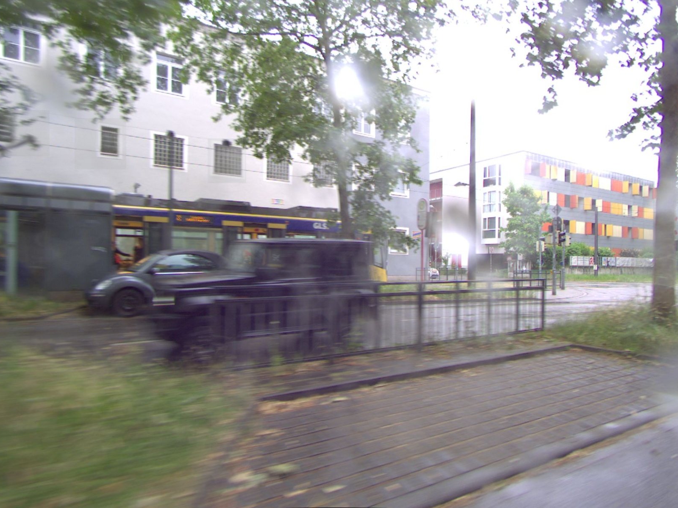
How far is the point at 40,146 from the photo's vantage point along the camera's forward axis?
18.3 meters

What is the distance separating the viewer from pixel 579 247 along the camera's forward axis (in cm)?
4305

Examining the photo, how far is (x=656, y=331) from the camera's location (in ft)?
20.9

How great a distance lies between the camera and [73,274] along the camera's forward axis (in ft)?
34.3

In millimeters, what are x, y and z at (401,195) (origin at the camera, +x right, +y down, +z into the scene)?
(4372, -3929, 29060)

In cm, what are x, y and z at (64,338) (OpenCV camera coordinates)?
(-677, 201, 1025)

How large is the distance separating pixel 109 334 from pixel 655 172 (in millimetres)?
11286

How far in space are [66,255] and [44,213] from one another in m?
1.11

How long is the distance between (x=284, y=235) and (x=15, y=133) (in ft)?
42.3

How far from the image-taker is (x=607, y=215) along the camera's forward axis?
52604 mm

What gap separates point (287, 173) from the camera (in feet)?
80.5

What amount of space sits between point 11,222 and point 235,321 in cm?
789

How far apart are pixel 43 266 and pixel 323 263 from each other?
780 centimetres

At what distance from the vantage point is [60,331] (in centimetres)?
1021

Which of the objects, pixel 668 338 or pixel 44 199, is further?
pixel 44 199

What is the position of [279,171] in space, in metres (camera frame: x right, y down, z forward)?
(-3.48, -4.64, 24.39)

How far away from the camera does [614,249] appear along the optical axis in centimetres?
5340

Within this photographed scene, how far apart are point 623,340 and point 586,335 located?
505mm

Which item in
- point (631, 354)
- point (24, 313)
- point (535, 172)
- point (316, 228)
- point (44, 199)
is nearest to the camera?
point (631, 354)

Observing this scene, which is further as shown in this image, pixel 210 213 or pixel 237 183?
pixel 237 183

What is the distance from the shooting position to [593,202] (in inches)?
1993

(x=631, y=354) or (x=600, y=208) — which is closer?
(x=631, y=354)

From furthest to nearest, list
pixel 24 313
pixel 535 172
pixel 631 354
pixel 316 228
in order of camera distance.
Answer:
pixel 535 172 > pixel 316 228 > pixel 24 313 > pixel 631 354
